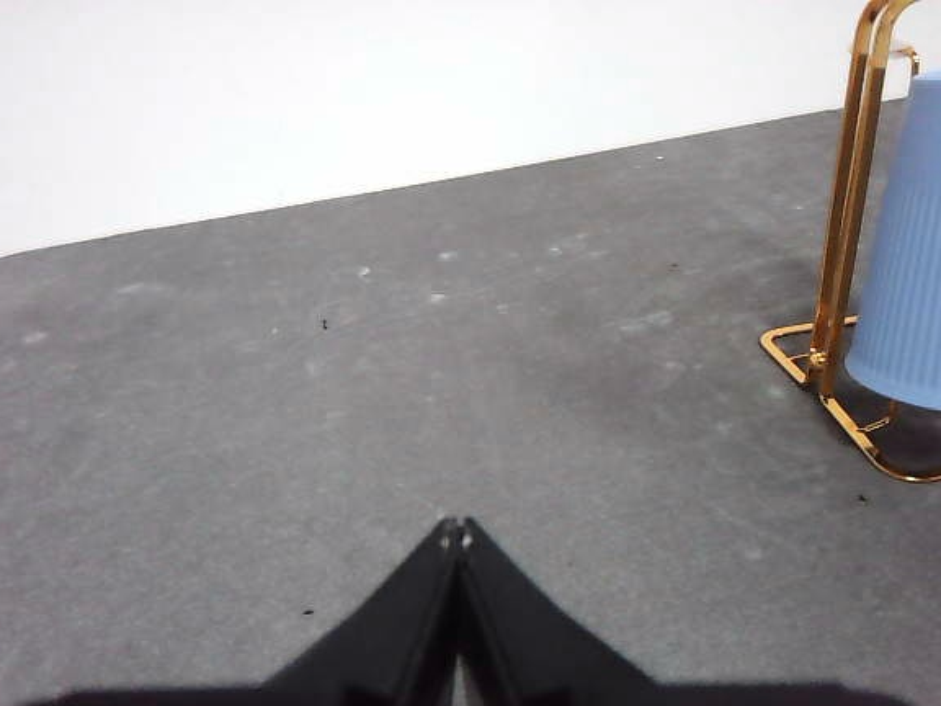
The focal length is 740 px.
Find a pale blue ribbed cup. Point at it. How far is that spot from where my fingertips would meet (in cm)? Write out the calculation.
Where the fingertips would meet: at (456, 543), depth: about 13.3 cm
Pale blue ribbed cup: at (907, 355), depth: about 26.4 cm
Ahead = object depth - fingertip depth = 26.4 - 13.3 = 13.1 cm
Right of the fingertips: about 16.0 cm
Down from the fingertips: about -4.0 cm
Distance = sqrt(ahead^2 + right^2 + down^2) = sqrt(13.1^2 + 16.0^2 + (-4.0)^2) = 21.1 cm
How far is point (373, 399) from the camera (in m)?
0.410
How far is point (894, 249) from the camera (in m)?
0.263
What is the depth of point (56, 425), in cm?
43.3
